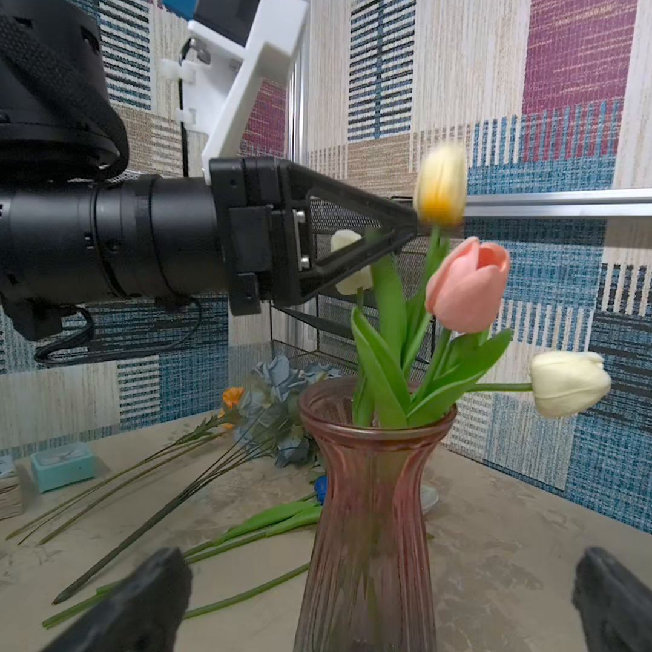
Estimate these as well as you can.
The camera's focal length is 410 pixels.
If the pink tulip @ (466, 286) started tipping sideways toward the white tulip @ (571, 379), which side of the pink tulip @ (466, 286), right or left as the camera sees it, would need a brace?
right
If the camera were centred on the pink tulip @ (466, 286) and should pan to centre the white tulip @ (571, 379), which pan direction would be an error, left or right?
left
